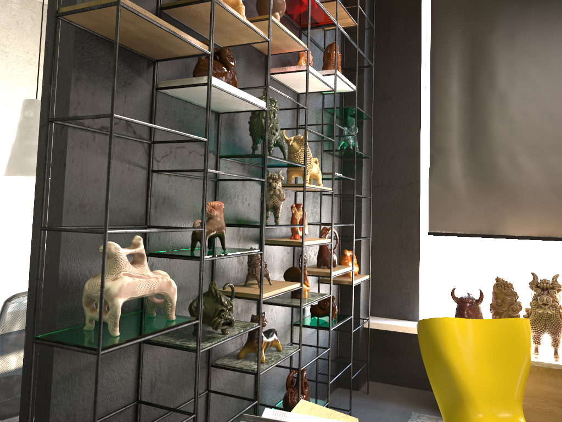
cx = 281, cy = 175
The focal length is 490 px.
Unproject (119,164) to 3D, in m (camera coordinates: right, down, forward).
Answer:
(-0.60, -0.04, 1.80)

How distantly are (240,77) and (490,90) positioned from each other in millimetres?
2433

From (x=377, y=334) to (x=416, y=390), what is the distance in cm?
54

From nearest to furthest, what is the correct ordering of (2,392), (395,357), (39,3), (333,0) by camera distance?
(2,392) < (39,3) < (333,0) < (395,357)

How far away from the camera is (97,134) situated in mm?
1706

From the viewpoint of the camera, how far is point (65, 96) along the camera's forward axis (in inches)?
63.4

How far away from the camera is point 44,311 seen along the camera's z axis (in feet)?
5.15

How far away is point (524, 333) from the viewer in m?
2.77

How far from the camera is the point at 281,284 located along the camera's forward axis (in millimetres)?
2614

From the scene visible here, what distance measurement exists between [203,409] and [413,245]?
251 centimetres

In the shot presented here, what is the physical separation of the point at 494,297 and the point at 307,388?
1.45 metres

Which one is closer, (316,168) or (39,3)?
(39,3)

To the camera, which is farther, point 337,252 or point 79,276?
point 337,252

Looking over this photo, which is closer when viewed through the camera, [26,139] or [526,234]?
[26,139]

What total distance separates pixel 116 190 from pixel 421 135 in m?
3.17

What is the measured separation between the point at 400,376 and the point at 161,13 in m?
3.57

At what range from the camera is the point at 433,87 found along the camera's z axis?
14.0ft

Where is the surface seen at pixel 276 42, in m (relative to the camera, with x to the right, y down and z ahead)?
(-0.03, -0.74, 2.68)

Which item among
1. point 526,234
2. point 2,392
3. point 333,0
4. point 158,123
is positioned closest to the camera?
point 2,392

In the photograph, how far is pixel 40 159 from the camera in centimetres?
157

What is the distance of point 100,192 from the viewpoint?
5.63ft

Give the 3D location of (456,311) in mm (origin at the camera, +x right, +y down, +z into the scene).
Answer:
(1257, 974, 3480)

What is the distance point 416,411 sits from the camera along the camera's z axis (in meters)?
3.65
